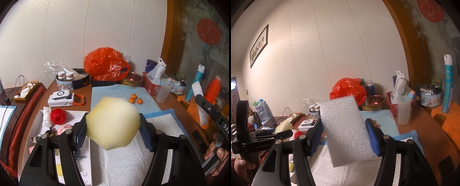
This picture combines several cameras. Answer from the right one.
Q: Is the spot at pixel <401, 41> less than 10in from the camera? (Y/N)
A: N
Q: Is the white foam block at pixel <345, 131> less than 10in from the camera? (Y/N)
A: Y
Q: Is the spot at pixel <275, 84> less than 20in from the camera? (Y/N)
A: N
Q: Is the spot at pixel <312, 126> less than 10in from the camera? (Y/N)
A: N
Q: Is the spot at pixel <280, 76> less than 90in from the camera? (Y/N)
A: Y
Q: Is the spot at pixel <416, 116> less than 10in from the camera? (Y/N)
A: N
